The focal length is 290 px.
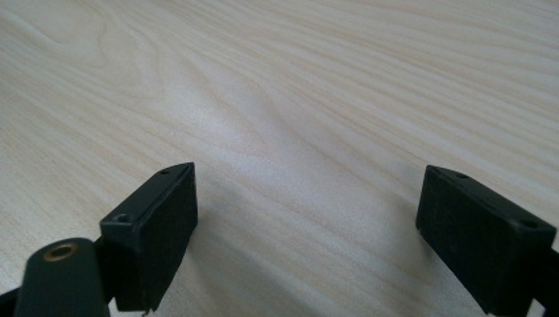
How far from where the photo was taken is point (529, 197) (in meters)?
0.109

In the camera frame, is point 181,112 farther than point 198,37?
No

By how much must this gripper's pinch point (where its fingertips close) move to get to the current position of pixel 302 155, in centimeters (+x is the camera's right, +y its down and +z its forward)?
(0.1, -0.8, 0.4)

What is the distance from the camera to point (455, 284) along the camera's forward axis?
9.4cm

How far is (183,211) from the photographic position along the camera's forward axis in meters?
0.079

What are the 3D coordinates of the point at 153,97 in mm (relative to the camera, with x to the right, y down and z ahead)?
(-58, -28, 131)

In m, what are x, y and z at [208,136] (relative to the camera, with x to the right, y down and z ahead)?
(-0.030, -0.009, 0.121)

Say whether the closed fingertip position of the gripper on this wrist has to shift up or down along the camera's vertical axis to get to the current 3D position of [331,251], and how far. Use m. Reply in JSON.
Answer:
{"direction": "down", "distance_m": 0.026}

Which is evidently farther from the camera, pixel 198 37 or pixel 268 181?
pixel 198 37

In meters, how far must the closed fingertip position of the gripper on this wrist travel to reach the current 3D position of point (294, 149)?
0.012

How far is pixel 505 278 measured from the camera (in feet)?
0.198

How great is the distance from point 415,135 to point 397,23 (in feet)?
0.242

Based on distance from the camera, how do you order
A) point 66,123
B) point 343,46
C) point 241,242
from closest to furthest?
point 241,242, point 66,123, point 343,46

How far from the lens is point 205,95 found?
0.432ft

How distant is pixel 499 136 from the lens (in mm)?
122

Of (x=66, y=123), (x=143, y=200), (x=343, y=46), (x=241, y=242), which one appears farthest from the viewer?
(x=343, y=46)

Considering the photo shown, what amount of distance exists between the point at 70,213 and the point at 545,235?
0.138 metres

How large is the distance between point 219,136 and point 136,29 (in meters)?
0.085

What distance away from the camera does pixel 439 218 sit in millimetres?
79

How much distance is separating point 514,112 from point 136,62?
0.179 metres

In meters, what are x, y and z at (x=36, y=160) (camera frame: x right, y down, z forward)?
(-0.099, 0.001, 0.115)

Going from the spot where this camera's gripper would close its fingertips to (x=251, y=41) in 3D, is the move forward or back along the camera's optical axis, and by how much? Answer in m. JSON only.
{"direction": "forward", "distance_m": 0.037}

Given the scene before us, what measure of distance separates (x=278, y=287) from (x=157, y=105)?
0.093 metres

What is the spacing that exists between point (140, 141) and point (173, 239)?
0.205 feet

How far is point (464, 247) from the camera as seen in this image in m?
0.071

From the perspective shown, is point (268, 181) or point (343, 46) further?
point (343, 46)

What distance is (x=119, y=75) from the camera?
0.451 feet
